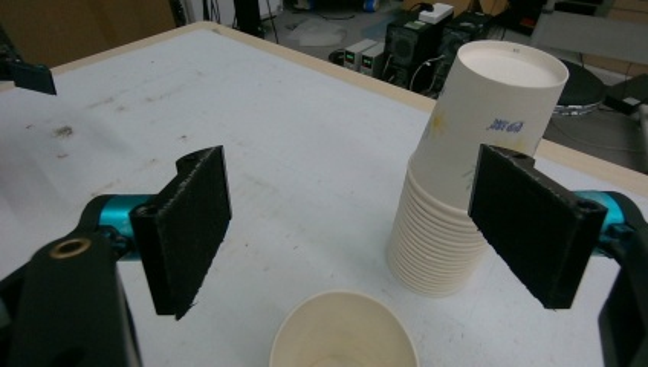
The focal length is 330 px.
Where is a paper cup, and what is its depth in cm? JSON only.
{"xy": [506, 78], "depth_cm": 15.6}
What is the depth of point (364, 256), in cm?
29.4
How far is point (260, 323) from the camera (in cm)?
25.0
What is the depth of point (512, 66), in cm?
16.7
